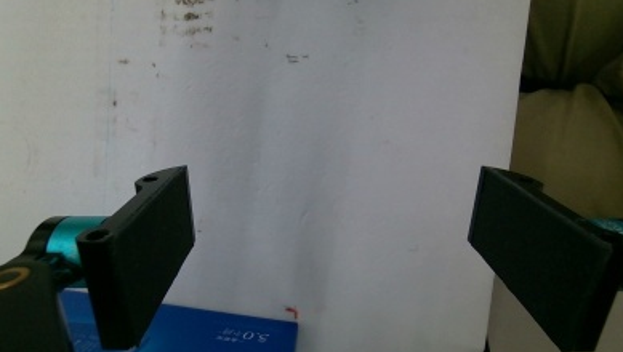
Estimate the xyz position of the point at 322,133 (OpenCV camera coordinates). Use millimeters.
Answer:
(8, -31, 257)

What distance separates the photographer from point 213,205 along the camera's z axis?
0.263 m

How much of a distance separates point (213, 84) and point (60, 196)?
15.1cm

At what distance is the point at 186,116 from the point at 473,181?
0.218 m

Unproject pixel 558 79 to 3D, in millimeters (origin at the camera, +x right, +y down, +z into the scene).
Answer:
(311, -122, 445)

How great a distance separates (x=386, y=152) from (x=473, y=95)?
2.92 inches

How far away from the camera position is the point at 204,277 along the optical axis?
268 millimetres

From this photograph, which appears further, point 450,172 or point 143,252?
point 450,172

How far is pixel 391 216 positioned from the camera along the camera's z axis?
261mm

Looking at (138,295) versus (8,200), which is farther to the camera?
(8,200)

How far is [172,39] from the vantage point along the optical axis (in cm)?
25.4

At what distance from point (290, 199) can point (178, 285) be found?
0.369ft

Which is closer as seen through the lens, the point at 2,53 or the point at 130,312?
the point at 130,312

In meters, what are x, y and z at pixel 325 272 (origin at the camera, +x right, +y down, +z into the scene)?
(0.011, 0.074, 0.266)

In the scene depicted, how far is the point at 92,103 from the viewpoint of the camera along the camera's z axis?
259 millimetres

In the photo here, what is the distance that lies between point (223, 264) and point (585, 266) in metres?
0.238

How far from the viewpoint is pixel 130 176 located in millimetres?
263

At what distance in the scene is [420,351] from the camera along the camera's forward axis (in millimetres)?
269

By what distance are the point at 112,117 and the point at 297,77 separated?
0.470ft

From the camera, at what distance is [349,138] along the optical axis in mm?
257

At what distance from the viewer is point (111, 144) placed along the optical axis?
0.856 ft
